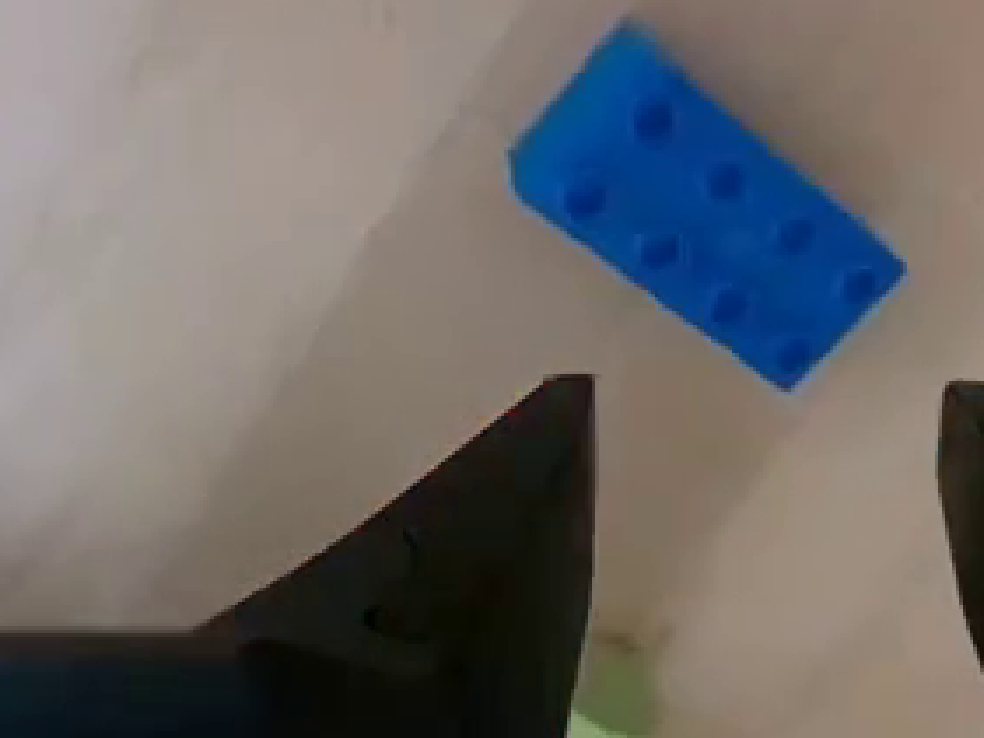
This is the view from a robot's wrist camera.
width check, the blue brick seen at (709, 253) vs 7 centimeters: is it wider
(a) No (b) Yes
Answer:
(a)
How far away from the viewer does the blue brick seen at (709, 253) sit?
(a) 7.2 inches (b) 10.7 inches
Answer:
(a)
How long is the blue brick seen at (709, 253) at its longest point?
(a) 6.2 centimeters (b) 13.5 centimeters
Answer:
(a)
